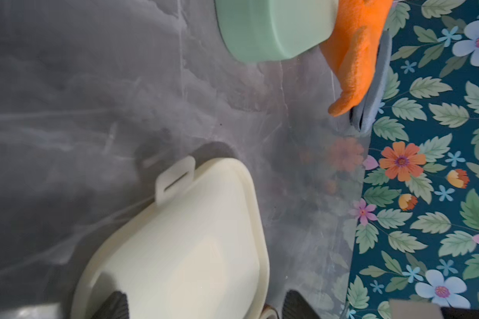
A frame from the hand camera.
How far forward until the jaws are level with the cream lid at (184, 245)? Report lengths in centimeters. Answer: I'd say 3.1 cm.
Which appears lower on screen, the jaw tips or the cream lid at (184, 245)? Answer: The jaw tips are lower in the image.
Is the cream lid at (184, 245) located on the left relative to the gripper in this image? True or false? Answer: True
